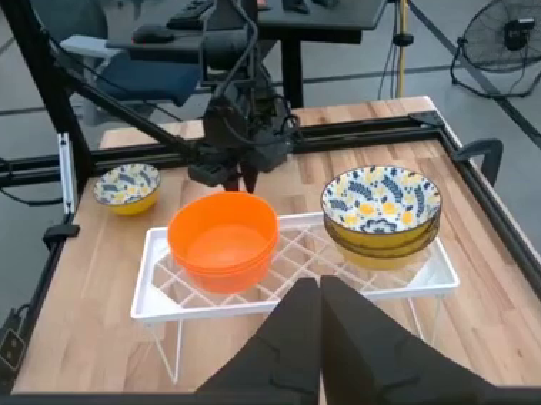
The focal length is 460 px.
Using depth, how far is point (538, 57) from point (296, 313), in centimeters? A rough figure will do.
310 cm.
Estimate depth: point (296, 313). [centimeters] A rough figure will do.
8 cm.
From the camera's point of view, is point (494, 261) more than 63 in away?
No.
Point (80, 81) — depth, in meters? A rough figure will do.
0.83 m.
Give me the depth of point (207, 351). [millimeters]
615 mm.
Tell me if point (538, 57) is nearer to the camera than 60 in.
No.
